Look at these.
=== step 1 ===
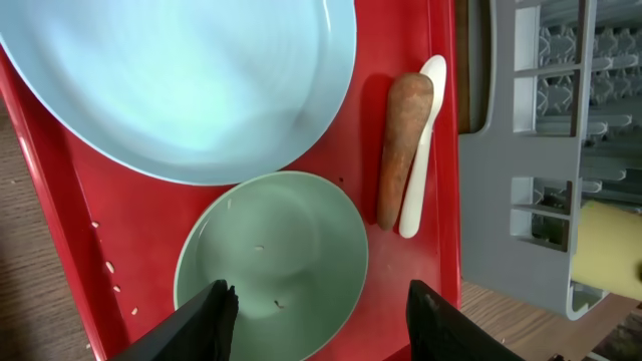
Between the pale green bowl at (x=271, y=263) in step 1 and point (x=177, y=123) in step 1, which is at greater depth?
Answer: The pale green bowl at (x=271, y=263) in step 1.
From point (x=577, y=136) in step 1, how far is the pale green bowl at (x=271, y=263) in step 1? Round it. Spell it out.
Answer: Twenty-four centimetres.
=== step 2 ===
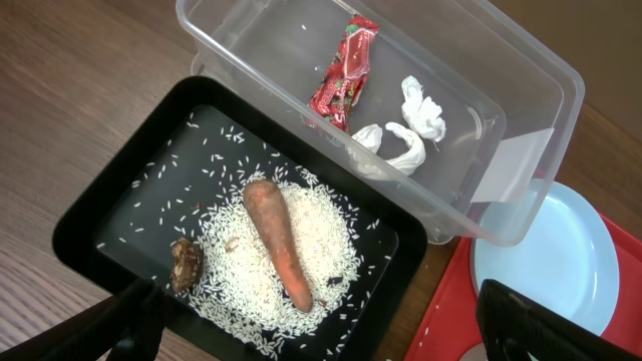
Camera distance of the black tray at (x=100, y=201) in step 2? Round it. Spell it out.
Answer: Twenty-seven centimetres.
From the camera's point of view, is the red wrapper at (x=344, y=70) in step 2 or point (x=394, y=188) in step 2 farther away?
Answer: The red wrapper at (x=344, y=70) in step 2.
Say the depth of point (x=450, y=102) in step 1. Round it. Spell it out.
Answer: Twenty-nine centimetres.
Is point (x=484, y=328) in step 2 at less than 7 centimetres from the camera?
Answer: No.
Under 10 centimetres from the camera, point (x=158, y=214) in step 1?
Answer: No.
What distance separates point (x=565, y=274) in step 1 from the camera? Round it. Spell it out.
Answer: Twenty-seven centimetres.
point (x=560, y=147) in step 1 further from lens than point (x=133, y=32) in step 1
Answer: Yes.
